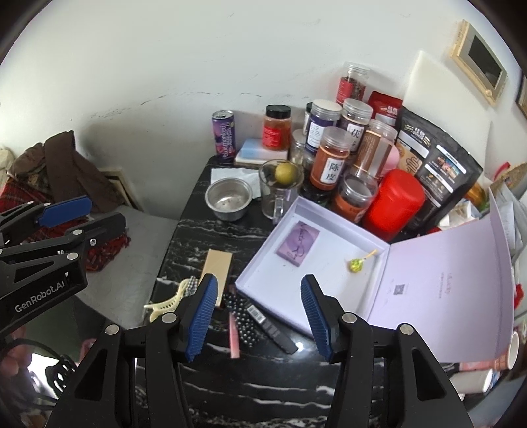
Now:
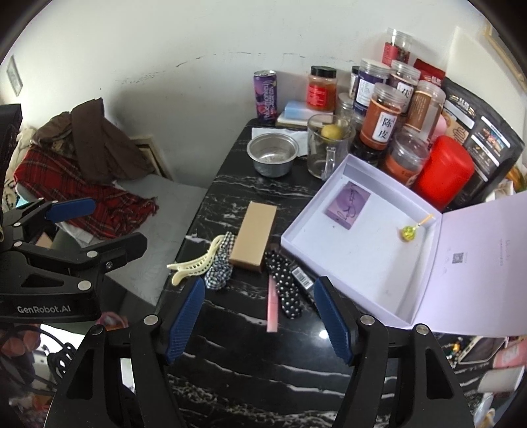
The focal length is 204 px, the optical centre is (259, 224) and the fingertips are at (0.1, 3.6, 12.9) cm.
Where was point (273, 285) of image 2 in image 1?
[233, 320]
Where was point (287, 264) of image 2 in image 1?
[242, 304]
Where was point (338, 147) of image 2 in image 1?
[286, 195]
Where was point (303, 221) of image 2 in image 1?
[256, 262]
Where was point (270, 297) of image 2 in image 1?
[231, 330]
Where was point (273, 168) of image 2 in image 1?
[229, 215]
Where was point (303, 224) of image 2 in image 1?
[256, 265]
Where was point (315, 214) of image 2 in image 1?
[267, 255]
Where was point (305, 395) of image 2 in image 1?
[270, 406]
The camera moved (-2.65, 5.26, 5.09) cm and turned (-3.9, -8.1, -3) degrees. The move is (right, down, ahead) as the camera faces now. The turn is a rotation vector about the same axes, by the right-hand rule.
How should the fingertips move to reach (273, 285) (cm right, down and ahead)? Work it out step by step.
Same point in image 1: (233, 320)
Lens distortion: too large to triangulate
Estimated depth ≈ 27.5 cm
Right of the camera ≈ 1.9 cm
Down from the camera ≈ 8.4 cm
Offset = (right, down, depth) - fingertips = (1.9, 8.4, 27.5) - (0.1, 3.6, 12.9) = (1.8, 4.8, 14.6) cm
Is that point where the fingertips would close? no
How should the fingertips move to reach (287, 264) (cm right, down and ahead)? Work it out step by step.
Same point in image 1: (242, 304)
Lens distortion: too large to triangulate
Estimated depth ≈ 26.6 cm
Right of the camera = (x - centre x) * depth / focal length = (287 - 259) * 26.6 / 204 = 3.7 cm
Down from the camera = (y - centre y) * depth / focal length = (264 - 224) * 26.6 / 204 = 5.2 cm
Offset = (right, down, depth) - fingertips = (3.7, 5.2, 26.6) - (0.1, 3.6, 12.9) = (3.6, 1.6, 13.7) cm
Is that point where the fingertips would close? no
